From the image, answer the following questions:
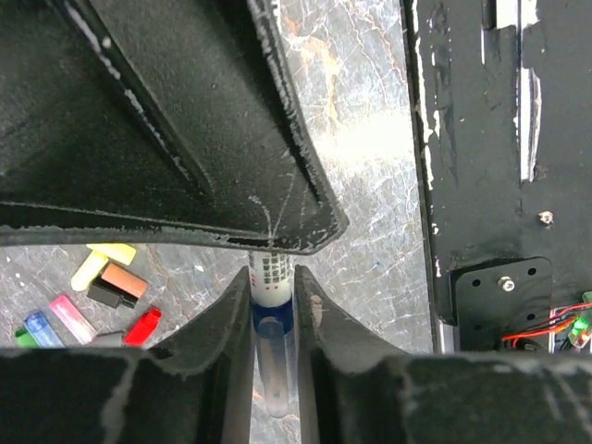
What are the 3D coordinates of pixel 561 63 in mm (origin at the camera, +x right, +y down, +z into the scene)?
(160, -96, 245)

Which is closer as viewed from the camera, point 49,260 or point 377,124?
point 377,124

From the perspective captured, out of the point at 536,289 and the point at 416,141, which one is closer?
the point at 416,141

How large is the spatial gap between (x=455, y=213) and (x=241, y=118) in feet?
0.78

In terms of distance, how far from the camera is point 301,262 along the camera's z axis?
28.9cm

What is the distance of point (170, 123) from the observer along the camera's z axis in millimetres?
69

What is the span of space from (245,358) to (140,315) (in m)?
0.24

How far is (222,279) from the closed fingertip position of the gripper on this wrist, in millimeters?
150

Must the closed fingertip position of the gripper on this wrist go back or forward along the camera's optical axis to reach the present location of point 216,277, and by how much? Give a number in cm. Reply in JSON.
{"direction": "forward", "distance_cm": 14.0}

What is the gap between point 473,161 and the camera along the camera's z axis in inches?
10.52

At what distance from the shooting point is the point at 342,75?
24.3cm

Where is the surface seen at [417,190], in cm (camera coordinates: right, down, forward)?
(8.2, -2.2, 27.4)

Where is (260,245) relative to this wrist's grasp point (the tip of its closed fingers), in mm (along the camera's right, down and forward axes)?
(0, -14, -58)

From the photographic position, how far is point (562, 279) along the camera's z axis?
30.2cm

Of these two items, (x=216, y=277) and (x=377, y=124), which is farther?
(x=216, y=277)

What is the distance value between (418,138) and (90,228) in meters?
0.23

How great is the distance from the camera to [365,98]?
249 mm

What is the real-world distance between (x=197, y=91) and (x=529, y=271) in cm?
30.0

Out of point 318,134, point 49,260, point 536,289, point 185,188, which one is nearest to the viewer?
point 185,188

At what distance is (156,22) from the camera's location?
6.2cm

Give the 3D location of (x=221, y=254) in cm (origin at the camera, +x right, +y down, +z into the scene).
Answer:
(-5.3, 2.3, 28.2)

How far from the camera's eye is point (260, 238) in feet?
0.30

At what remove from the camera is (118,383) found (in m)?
0.03

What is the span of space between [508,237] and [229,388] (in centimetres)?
27.9

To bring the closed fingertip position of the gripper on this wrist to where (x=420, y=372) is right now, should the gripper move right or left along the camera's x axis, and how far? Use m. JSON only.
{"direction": "right", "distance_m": 0.018}

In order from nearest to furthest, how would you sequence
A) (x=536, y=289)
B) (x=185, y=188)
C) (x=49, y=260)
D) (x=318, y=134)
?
(x=185, y=188) → (x=318, y=134) → (x=49, y=260) → (x=536, y=289)

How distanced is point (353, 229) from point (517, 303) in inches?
5.55
